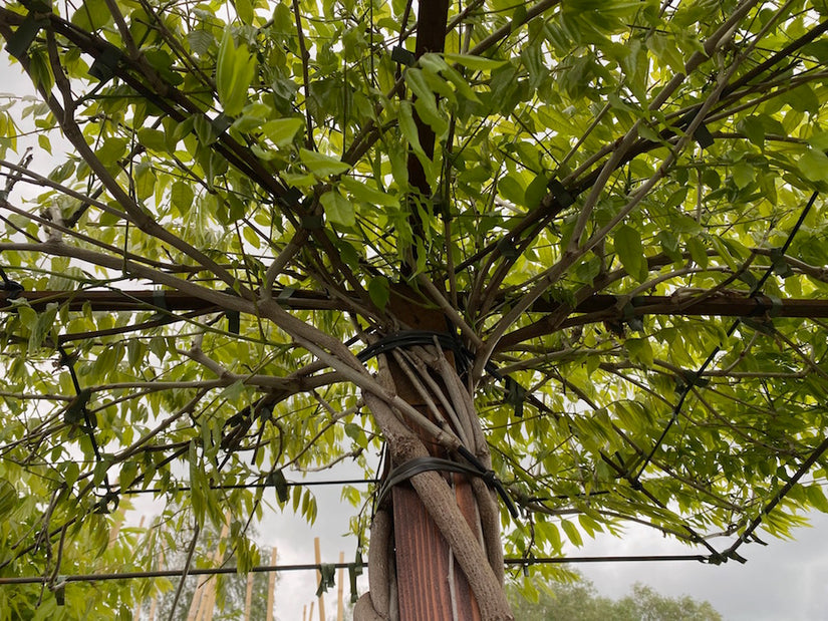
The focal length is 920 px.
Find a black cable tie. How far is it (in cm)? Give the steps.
Location: (449, 468)
Endpoints: (391, 471), (502, 484)
Span in the image = sqrt((502 - 391)**2 + (484 - 471)**2) = 112 px
Real span ~ 14.0 cm
Distance = focal length * real span / span in the image = 920 * 14.0 / 112 = 115.0 cm
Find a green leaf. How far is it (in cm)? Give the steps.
Location: (234, 74)
Endpoints: (229, 28), (233, 115)
Span in the image = sqrt((233 - 229)**2 + (115 - 28)**2) = 87 px
Real span ~ 7.5 cm
Distance = focal length * real span / span in the image = 920 * 7.5 / 87 = 79.3 cm
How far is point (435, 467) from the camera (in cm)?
114.2
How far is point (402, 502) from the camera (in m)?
1.184
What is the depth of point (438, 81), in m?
0.865
